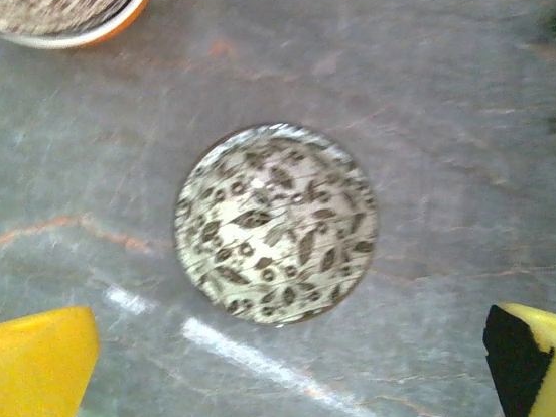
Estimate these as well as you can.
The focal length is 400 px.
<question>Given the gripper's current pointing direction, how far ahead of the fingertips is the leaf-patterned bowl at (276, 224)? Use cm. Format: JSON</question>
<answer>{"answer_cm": 17.2}</answer>
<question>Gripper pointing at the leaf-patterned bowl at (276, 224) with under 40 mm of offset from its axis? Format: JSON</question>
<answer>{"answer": false}</answer>
